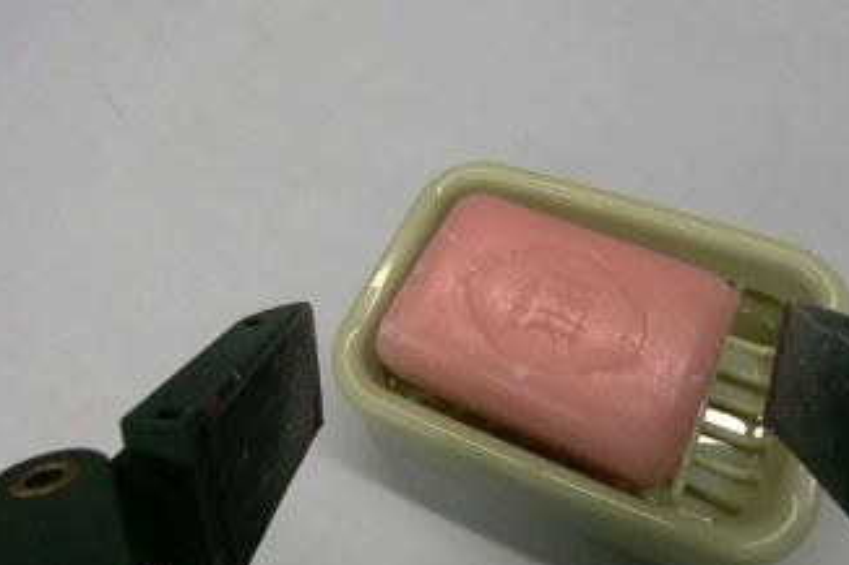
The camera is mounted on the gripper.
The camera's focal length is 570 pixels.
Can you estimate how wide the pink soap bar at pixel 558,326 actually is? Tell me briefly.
Maybe 0.052m.

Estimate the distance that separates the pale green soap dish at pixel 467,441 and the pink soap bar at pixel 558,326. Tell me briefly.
Roughly 0.035m.

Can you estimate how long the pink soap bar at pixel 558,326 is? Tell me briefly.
I'd put the pink soap bar at pixel 558,326 at 0.075m.

